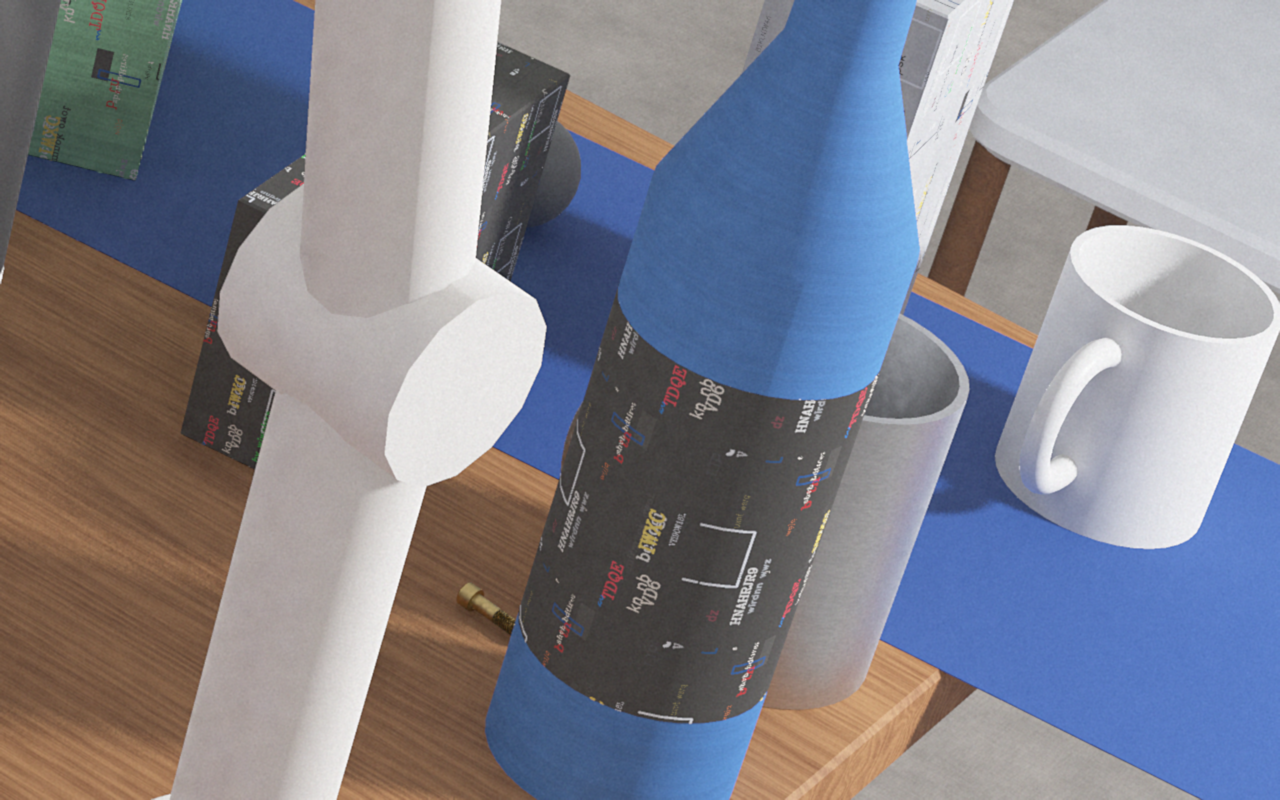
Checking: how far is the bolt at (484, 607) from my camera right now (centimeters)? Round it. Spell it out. One hundred twenty centimetres
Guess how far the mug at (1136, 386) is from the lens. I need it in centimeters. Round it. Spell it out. One hundred thirty-two centimetres
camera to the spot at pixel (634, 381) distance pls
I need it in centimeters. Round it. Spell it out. One hundred seven centimetres
